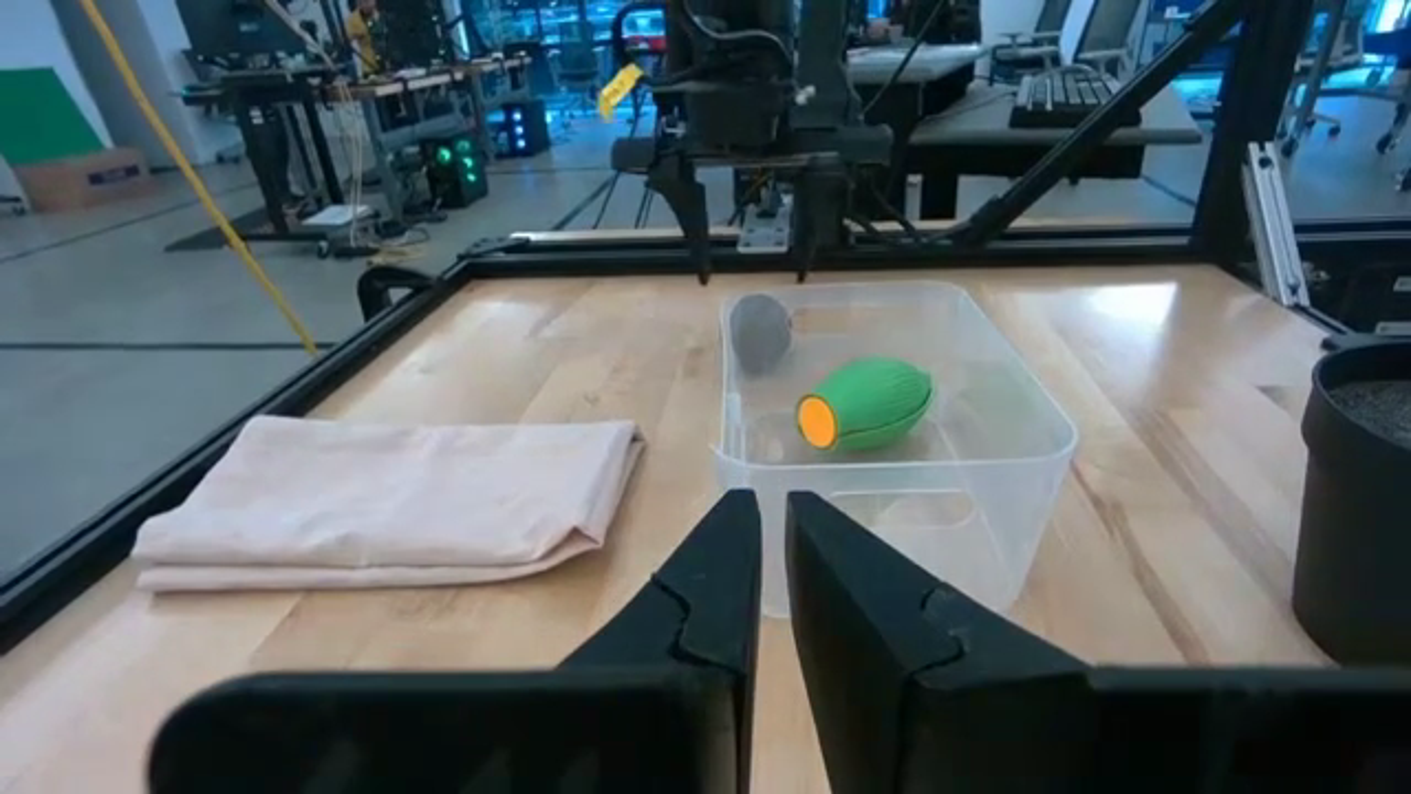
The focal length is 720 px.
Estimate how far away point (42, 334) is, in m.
2.956
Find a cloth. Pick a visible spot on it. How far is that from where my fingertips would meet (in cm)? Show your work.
Where the fingertips would meet: at (777, 528), depth ≈ 11.0 cm
Cloth: at (336, 503), depth ≈ 36.4 cm
Ahead = object depth − fingertip depth = 36.4 − 11.0 = 25.4 cm
Right of the fingertips ≈ -20.2 cm
Down from the fingertips ≈ 3.2 cm
Straight-line distance = √(ahead² + right² + down²) = √(25.4² + (-20.2)² + 3.2²) = 32.6 cm
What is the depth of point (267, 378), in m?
2.426
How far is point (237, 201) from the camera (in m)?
4.237
